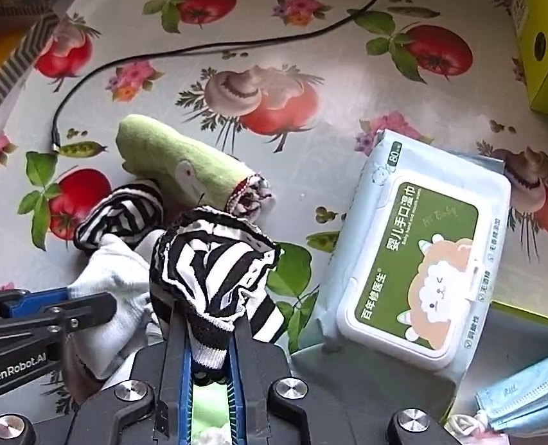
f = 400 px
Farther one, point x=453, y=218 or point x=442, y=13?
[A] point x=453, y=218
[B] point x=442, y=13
[B] point x=442, y=13
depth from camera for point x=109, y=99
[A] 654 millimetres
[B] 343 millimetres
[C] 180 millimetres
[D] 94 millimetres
[B] 343 millimetres
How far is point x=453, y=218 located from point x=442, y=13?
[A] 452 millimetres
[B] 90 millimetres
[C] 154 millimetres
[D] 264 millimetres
[D] 264 millimetres
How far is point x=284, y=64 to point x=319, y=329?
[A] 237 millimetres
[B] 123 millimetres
[A] 237 millimetres
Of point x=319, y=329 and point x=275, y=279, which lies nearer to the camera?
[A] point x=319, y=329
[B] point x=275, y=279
[A] point x=319, y=329
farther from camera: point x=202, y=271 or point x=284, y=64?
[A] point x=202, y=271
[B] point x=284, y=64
[B] point x=284, y=64
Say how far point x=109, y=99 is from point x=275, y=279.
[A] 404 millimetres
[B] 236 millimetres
[B] 236 millimetres
